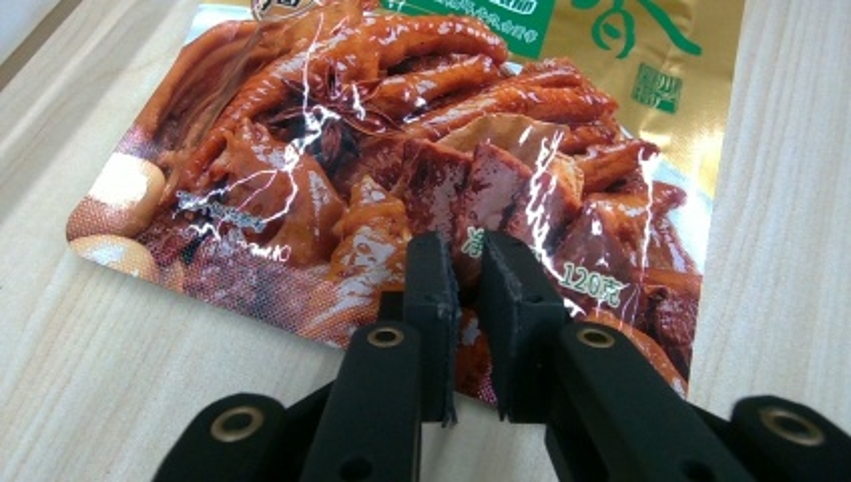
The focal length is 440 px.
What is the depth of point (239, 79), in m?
0.123
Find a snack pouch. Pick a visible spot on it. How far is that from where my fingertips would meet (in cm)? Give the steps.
Where the fingertips would meet: at (462, 270), depth: about 11.4 cm
Snack pouch: at (352, 125), depth: about 11.8 cm
Ahead = object depth - fingertip depth = 11.8 - 11.4 = 0.4 cm
Right of the fingertips: about -2.9 cm
Down from the fingertips: about -3.9 cm
Distance = sqrt(ahead^2 + right^2 + down^2) = sqrt(0.4^2 + (-2.9)^2 + (-3.9)^2) = 4.9 cm
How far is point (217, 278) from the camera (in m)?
0.112
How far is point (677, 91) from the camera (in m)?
0.130
